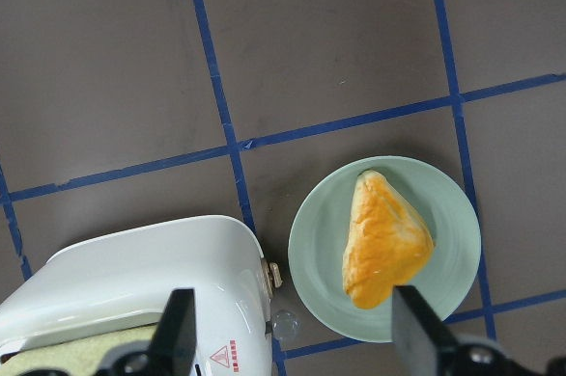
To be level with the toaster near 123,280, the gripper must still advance 6.6 inches.
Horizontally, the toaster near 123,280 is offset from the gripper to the left.
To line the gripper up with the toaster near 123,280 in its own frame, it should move 4.5 inches left and 2.3 inches down.
